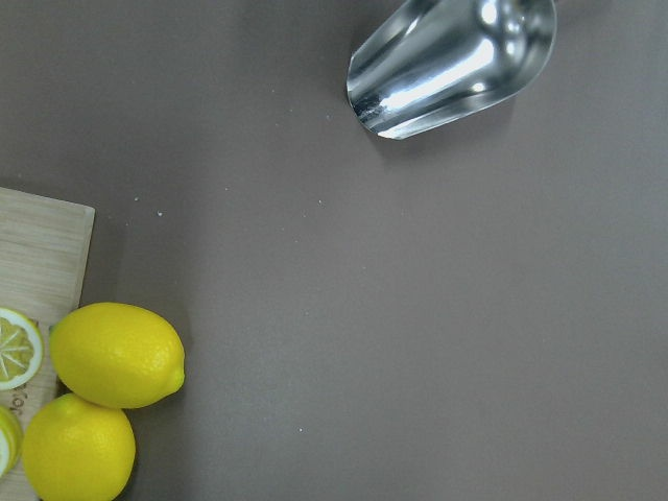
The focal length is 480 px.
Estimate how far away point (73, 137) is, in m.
0.344
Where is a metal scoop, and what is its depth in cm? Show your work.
Pixel: (444, 60)
Edge pixels: (349, 69), (542, 69)
Size in the image = 542 − 349 = 193 px
True size ≈ 13.5 cm
Distance = focal length × true size / size in the image = 480 × 13.5 / 193 = 33.6 cm
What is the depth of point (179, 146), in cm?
35.3
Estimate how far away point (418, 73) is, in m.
0.344
